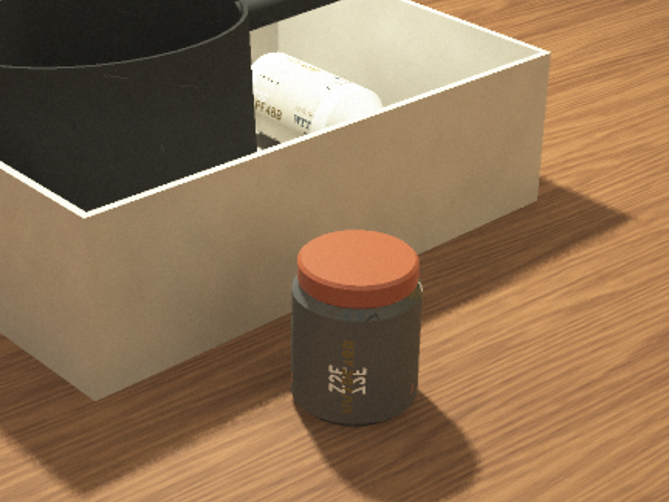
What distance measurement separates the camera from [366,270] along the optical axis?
2.709 ft

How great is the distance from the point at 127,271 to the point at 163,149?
0.10 meters

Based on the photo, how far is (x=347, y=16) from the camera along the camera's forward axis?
120.4 centimetres

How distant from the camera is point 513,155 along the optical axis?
1.07 metres

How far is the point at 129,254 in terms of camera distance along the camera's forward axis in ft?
2.79

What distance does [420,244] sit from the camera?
1.04 meters

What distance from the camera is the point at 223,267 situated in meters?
0.91

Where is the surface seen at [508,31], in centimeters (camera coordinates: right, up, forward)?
(17.1, 21.6, 144.3)

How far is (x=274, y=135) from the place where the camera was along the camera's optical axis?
3.826ft

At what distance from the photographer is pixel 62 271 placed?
0.86 metres

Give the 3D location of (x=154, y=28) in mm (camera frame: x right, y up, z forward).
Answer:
(-130, 161, 1077)

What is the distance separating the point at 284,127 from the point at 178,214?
0.29 meters

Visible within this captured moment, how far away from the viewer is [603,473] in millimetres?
821

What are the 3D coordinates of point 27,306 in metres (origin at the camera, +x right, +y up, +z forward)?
(-0.183, -0.033, 0.902)

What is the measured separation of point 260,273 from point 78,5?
271 millimetres
